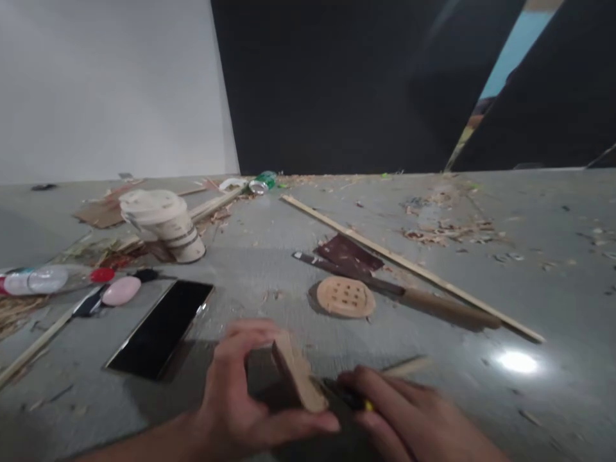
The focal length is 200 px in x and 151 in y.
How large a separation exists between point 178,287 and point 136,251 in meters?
0.175

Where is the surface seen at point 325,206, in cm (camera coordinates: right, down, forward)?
(4.3, -9.3, 58.1)

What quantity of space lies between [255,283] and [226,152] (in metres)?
0.654

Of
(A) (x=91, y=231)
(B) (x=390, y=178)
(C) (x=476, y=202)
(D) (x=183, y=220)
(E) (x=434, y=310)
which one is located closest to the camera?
(D) (x=183, y=220)

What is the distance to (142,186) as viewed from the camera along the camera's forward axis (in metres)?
0.629

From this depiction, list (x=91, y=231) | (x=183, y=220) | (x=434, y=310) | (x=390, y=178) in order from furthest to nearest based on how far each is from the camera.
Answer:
(x=390, y=178)
(x=91, y=231)
(x=434, y=310)
(x=183, y=220)

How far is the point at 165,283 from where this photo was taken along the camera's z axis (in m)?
0.330

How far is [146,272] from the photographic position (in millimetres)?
348

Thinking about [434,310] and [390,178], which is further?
[390,178]

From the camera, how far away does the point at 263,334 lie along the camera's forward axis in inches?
6.16

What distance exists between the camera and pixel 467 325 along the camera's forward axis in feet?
1.057

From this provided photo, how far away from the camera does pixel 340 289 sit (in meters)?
0.342

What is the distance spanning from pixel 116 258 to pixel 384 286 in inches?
20.90

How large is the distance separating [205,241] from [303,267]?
0.780ft

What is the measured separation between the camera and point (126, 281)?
0.314 m

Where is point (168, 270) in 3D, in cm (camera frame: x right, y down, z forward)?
(-27.3, 10.3, 35.8)

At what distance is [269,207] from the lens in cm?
56.7

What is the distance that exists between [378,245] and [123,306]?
49.2cm

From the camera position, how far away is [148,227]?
26.4 centimetres

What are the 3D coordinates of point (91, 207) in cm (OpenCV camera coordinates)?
(-65.3, -9.4, 51.8)

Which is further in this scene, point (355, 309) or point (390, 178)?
point (390, 178)

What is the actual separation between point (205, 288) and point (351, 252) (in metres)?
0.286

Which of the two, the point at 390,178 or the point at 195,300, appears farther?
the point at 390,178
